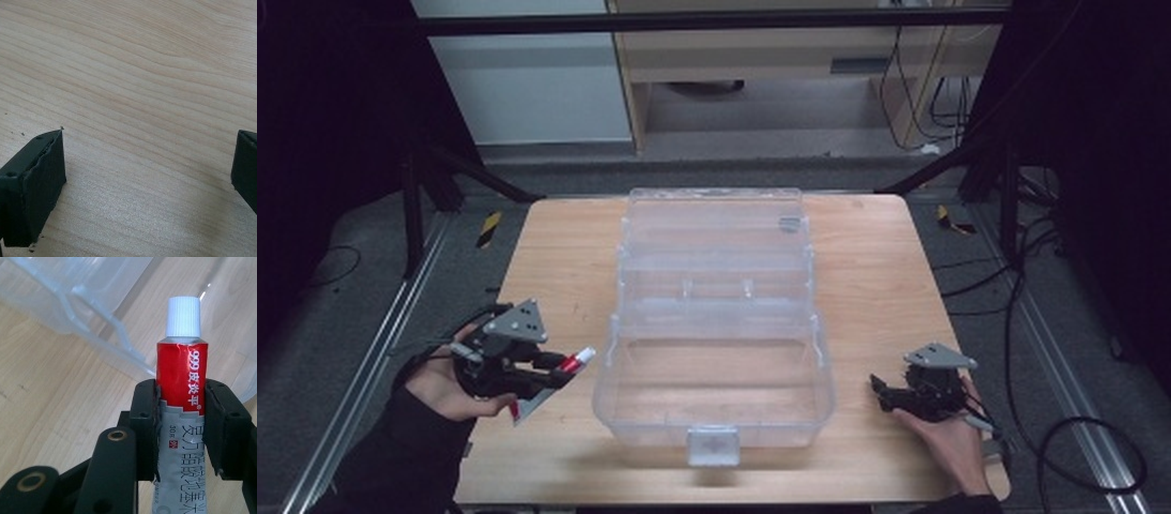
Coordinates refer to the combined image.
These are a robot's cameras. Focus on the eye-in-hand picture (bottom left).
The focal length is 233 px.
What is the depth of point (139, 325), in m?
0.299
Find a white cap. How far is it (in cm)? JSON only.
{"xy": [183, 317], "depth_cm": 10.0}
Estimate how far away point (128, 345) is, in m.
0.292
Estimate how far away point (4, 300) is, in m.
0.316
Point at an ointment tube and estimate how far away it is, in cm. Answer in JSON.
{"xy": [180, 372], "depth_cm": 9.5}
